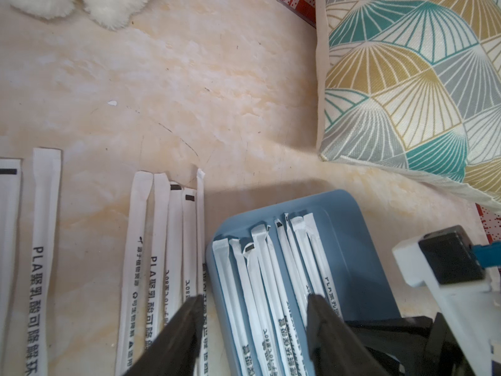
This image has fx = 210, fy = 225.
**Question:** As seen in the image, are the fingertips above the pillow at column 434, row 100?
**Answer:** No

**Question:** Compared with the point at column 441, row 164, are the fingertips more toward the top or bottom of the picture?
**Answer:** Bottom

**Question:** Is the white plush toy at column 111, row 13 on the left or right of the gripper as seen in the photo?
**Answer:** Left

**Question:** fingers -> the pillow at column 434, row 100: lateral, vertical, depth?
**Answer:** Right 0.181 m, up 0.065 m, forward 0.165 m

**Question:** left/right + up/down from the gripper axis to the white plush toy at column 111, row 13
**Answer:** Left 0.137 m, up 0.135 m

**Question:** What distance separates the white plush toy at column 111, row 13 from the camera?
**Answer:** 0.203 m

